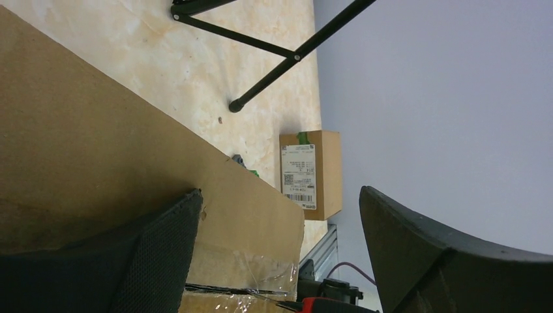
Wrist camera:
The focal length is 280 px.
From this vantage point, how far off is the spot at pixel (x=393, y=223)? 10.4 cm
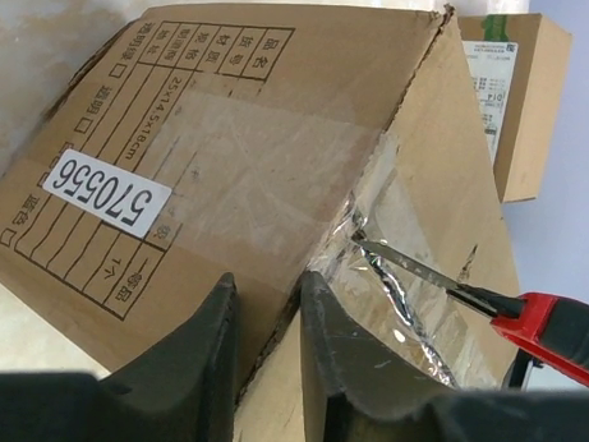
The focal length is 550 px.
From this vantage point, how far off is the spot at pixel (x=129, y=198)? 18.3 cm
